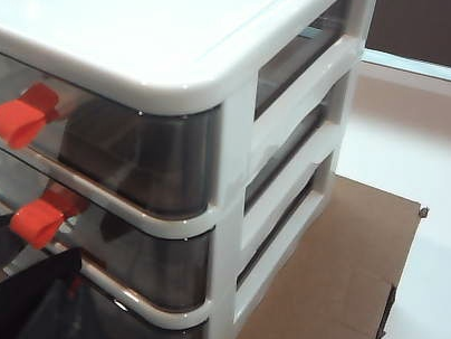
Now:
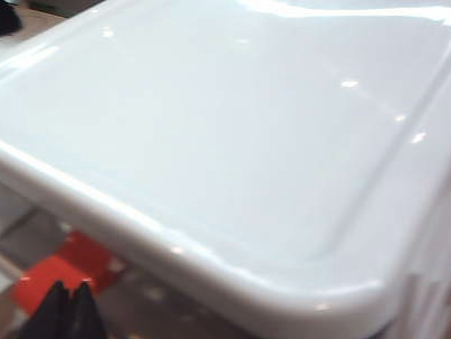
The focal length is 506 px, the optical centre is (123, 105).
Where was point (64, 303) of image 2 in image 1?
on the gripper
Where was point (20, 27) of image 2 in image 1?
out of view
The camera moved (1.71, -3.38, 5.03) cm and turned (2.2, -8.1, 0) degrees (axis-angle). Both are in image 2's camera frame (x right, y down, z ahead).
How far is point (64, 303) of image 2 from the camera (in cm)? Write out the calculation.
In image 1: it moves with the camera, so can't triangulate
Estimated depth ≈ 9.5 cm
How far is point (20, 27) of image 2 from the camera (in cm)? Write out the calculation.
In image 1: out of view, so can't triangulate
Estimated depth ≈ 88.8 cm
